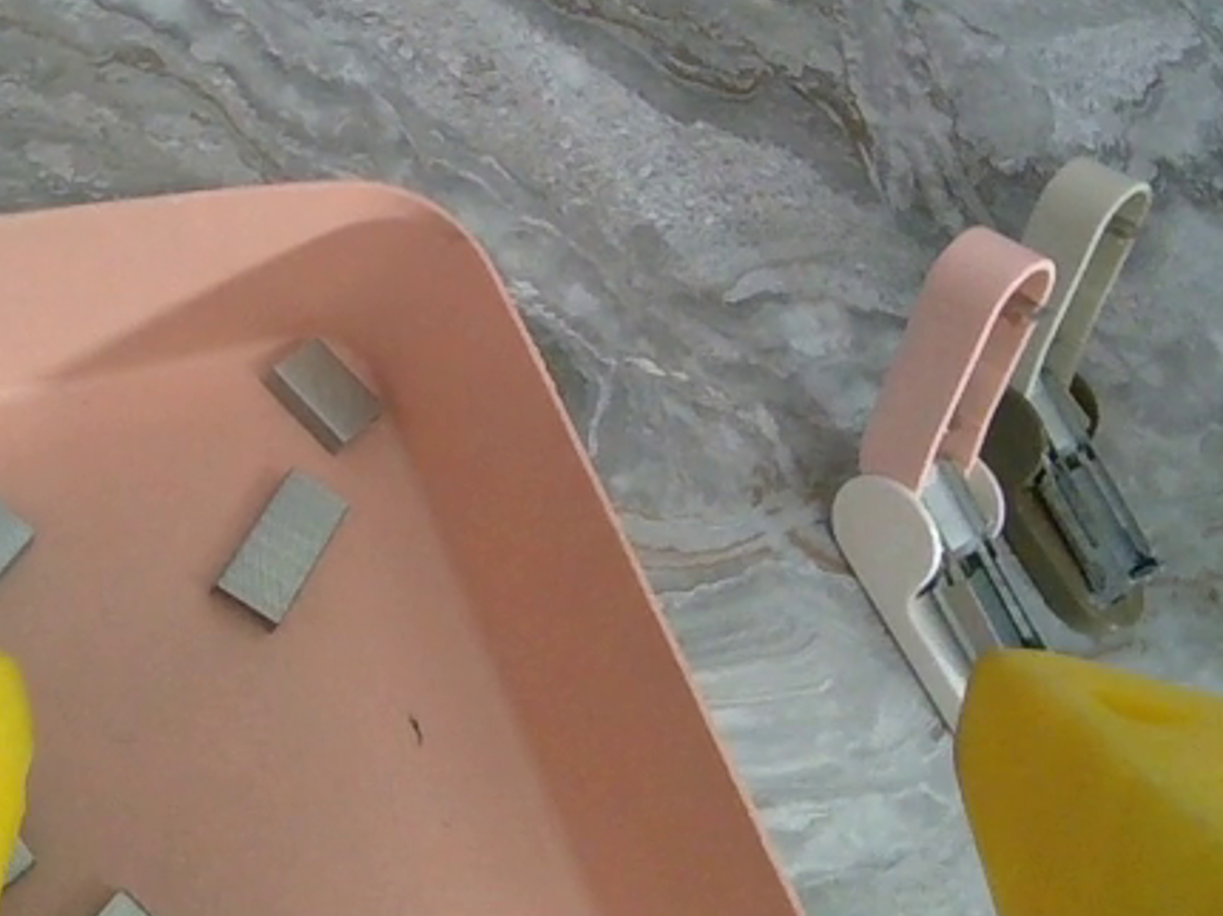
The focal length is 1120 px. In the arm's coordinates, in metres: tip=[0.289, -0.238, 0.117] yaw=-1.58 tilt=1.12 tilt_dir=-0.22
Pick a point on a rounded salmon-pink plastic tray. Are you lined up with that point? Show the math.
Rounded salmon-pink plastic tray: at (459, 775)
Where the gripper would land if lowered vertically: (229, 881)
Gap right in the image ≈ 0.037 m
Gap up in the image ≈ 0.018 m
Image right, in the arm's axes = (cos(yaw), sin(yaw)) = (cos(-1.58), sin(-1.58)) = (-0.009, -1.000)
Image up, in the arm's axes = (-sin(yaw), cos(yaw)) = (1.000, -0.009)
Move = gap right * image right + gap up * image up = 0.037 * (-0.009, -1.000) + 0.018 * (1.000, -0.009) = (0.018, -0.037) m
Goal = tip + move = (0.289, -0.238) + (0.018, -0.037) = (0.307, -0.275) m
Length of the move = sqrt(0.018^2 + (-0.037)^2) = 0.041 m
Lined up (within 0.02 m)? 0.041 >= 0.02, so no
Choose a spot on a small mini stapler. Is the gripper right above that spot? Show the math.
Small mini stapler: at (914, 522)
Where the gripper would land if lowered vertically: (229, 881)
Gap right in the image ≈ 0.129 m
Gap up in the image ≈ 0.072 m
Image right, in the arm's axes = (cos(yaw), sin(yaw)) = (cos(-1.58), sin(-1.58)) = (-0.009, -1.000)
Image up, in the arm's axes = (-sin(yaw), cos(yaw)) = (1.000, -0.009)
Move = gap right * image right + gap up * image up = 0.129 * (-0.009, -1.000) + 0.072 * (1.000, -0.009) = (0.071, -0.130) m
Goal = tip + move = (0.289, -0.238) + (0.071, -0.130) = (0.360, -0.368) m
Length of the move = sqrt(0.071^2 + (-0.130)^2) = 0.148 m
Lined up (within 0.02 m)? 0.148 >= 0.02, so no
